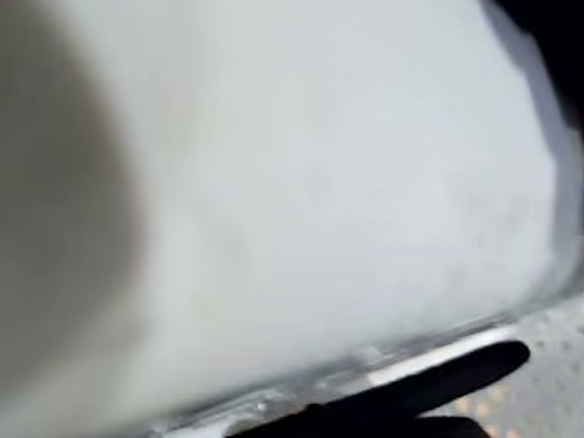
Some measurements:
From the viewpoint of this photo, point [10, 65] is 0.060 m away.
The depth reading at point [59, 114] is 0.070 m.
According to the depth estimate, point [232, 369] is 0.072 m from the camera.
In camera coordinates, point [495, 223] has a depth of 0.070 m.
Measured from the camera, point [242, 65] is 0.057 m away.
